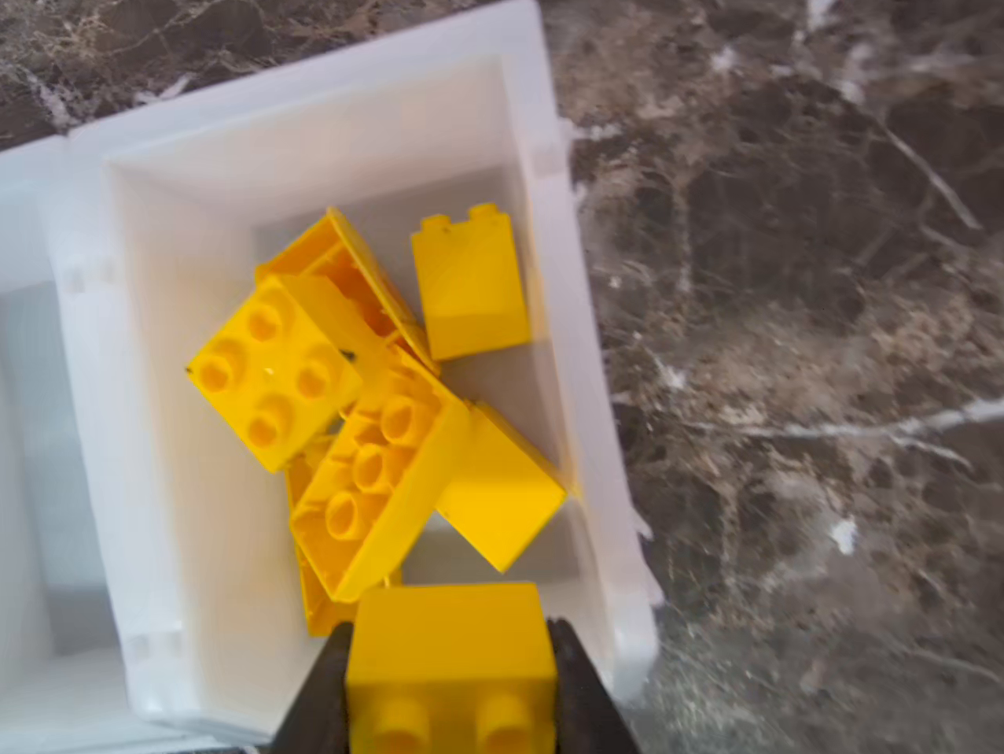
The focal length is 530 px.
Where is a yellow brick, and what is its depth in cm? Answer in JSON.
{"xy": [454, 662], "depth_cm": 7.7}
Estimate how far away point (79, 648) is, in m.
0.22
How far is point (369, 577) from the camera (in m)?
0.16
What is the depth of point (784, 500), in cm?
18.8
